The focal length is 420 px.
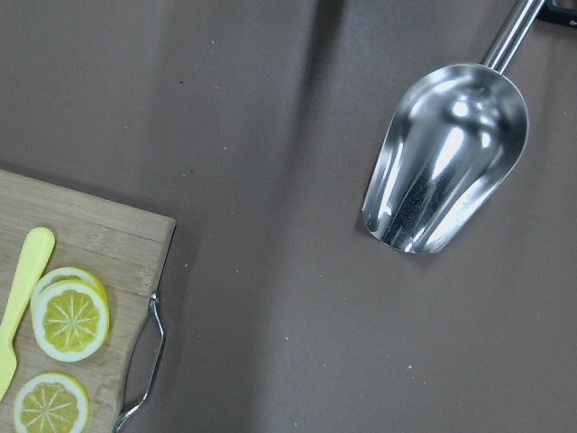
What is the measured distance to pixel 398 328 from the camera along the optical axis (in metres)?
0.343

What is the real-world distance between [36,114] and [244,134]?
0.588ft

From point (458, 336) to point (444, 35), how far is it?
9.90 inches

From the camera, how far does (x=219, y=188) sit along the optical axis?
0.351m

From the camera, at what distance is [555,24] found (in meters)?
0.350

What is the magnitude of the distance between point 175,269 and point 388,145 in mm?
199

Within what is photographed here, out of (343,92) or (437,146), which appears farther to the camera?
(343,92)

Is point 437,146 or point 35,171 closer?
point 437,146

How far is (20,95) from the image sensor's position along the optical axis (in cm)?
35.6

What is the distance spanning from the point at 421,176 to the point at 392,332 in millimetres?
129

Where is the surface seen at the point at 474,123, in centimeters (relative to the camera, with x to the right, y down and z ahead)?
(13.8, -6.9, 31.2)

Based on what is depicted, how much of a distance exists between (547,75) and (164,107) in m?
0.324

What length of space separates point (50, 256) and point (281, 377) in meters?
0.210

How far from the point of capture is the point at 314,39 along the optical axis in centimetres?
35.4

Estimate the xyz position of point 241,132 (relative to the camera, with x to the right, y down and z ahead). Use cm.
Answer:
(-4.1, -7.0, 35.2)

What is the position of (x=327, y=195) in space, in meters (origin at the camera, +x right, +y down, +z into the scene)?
(0.032, -0.017, 0.349)

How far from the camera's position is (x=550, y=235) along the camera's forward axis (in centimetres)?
34.4

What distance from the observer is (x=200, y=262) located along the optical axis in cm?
34.8

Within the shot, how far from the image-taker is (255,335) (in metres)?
0.345

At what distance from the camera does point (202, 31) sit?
1.169ft

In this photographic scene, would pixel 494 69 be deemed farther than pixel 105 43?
No
